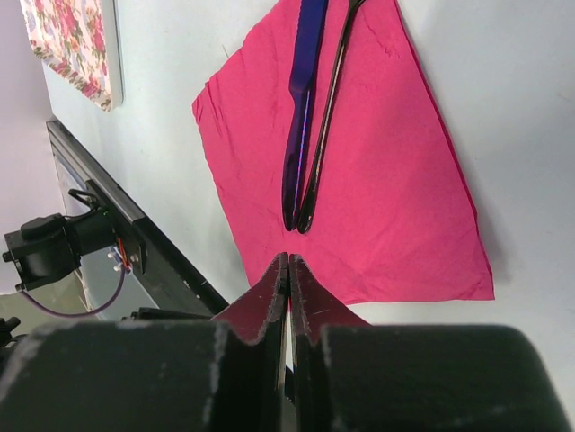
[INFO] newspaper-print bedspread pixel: Can't see any newspaper-print bedspread
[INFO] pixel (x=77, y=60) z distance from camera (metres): 0.475
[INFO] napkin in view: Yes
